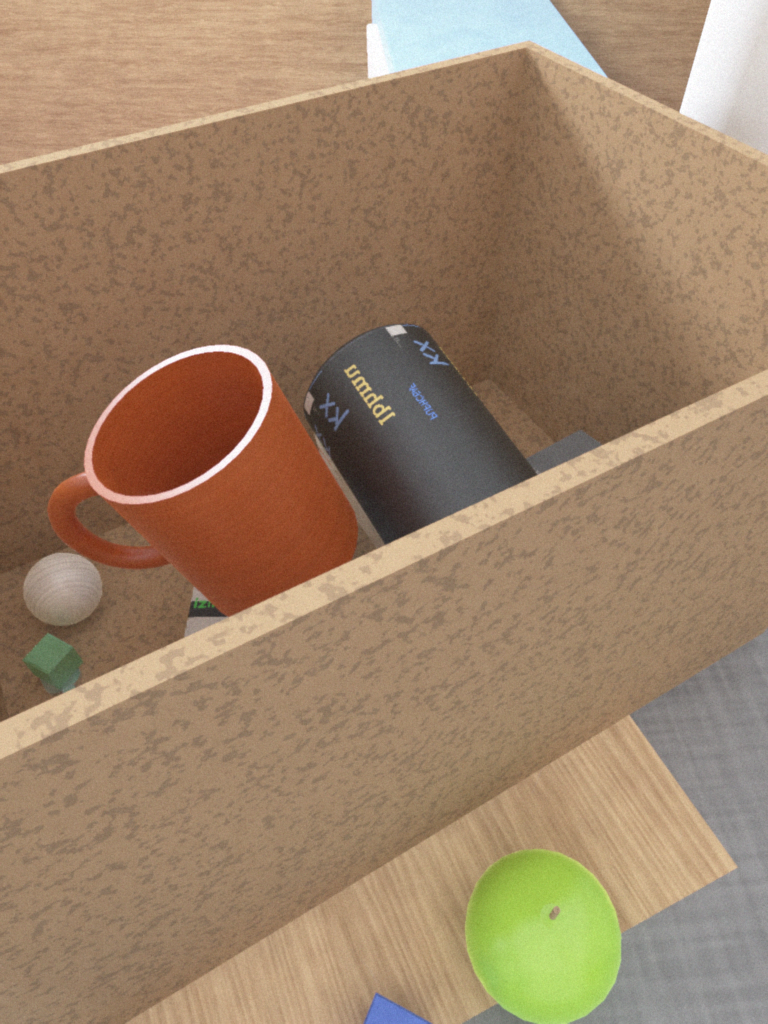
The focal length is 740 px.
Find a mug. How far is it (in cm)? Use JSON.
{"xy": [227, 512], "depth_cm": 24.8}
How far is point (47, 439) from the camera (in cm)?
39.1
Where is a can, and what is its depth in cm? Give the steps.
Location: (408, 431)
Endpoints: (340, 472), (472, 389)
Size in the image = sqrt((472 - 340)^2 + (472 - 389)^2) = 156 px
Actual size ≈ 7.0 cm
Depth = focal length * actual size / size in the image = 740 * 7.0 / 156 = 33.2 cm
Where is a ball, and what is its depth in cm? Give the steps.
Location: (62, 589)
Endpoints: (62, 553), (62, 625)
Size in the image = 625 - 553 = 72 px
Actual size ≈ 3.8 cm
Depth = focal length * actual size / size in the image = 740 * 3.8 / 72 = 39.1 cm
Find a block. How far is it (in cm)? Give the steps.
Location: (53, 660)
Endpoints: (36, 645), (70, 675)
Size in the image = sqrt((70 - 36)^2 + (675 - 645)^2) = 45 px
Actual size ≈ 2.3 cm
Depth = focal length * actual size / size in the image = 740 * 2.3 / 45 = 37.8 cm
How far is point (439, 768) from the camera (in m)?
0.278
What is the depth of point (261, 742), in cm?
18.9
